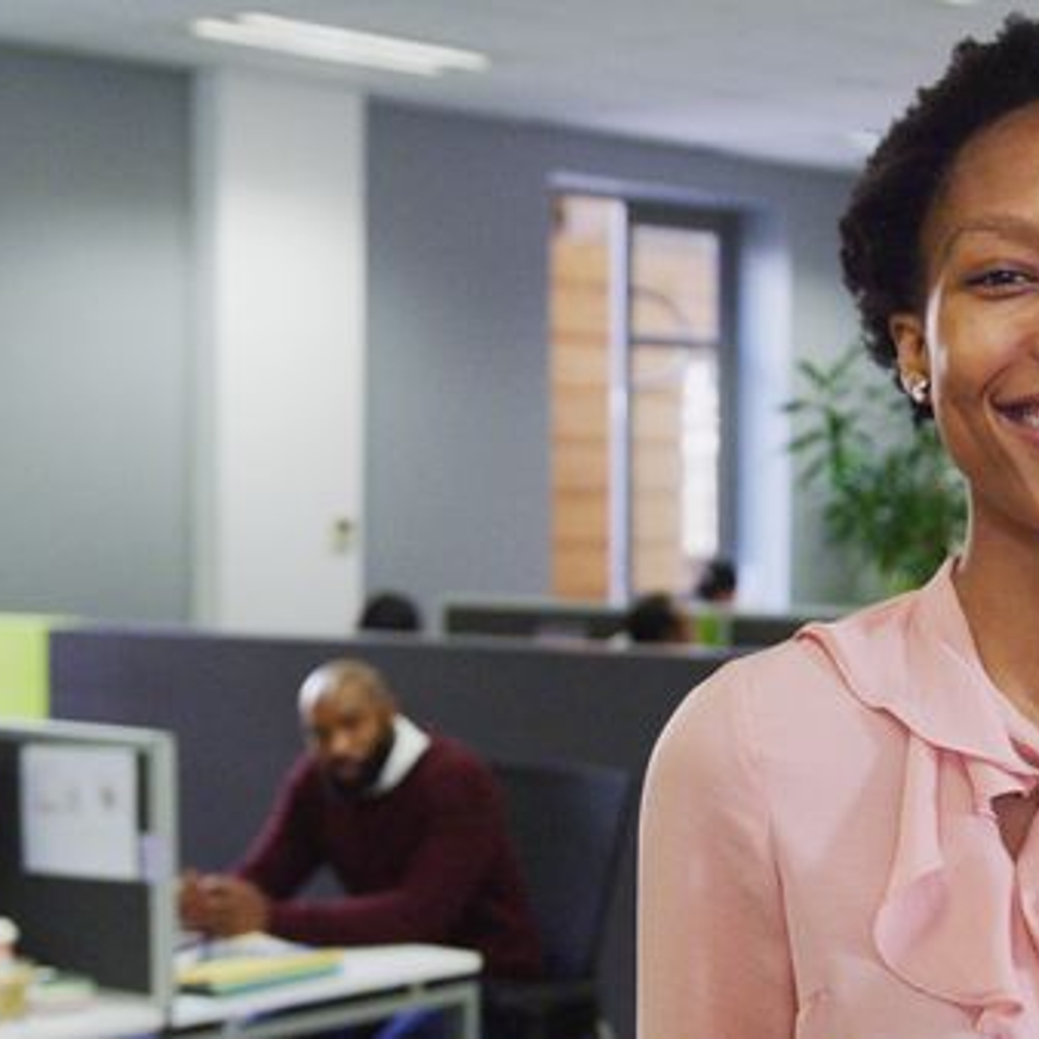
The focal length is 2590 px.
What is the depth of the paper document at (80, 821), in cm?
374.0
